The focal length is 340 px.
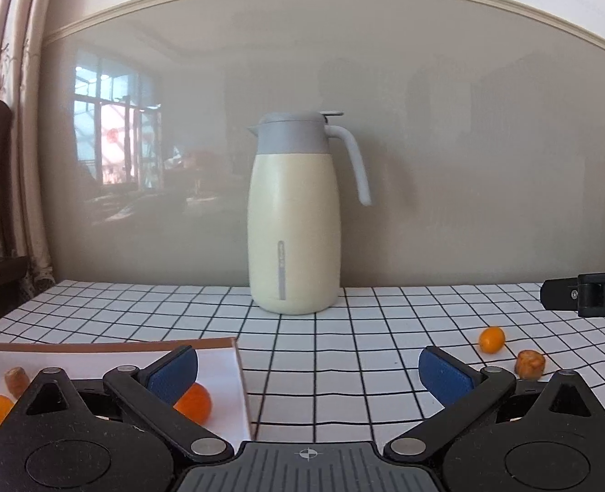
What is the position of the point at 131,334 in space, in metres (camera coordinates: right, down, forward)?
(-0.223, 0.112, 0.396)

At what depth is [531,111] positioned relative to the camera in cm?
50.2

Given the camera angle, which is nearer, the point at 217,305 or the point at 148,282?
the point at 217,305

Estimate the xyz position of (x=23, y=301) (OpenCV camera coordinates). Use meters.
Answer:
(-0.609, 0.109, 0.553)

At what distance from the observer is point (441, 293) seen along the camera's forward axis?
52.1 centimetres

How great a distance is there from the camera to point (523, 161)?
0.525 metres

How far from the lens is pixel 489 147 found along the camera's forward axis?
20.67 inches

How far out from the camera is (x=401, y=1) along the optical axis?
0.475 metres

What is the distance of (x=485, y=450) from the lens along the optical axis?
52 mm

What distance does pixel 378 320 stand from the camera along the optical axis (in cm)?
44.0

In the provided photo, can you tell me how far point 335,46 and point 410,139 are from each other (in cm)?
20.2

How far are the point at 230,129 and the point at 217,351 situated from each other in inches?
15.04

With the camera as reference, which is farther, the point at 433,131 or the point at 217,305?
the point at 433,131

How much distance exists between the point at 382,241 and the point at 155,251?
0.411m

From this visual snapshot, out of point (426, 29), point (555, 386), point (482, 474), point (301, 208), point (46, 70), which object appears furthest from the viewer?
point (46, 70)

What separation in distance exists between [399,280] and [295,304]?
224 millimetres

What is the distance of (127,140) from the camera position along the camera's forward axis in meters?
0.555

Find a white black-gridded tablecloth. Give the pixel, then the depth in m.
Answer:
(355, 316), 0.454 m
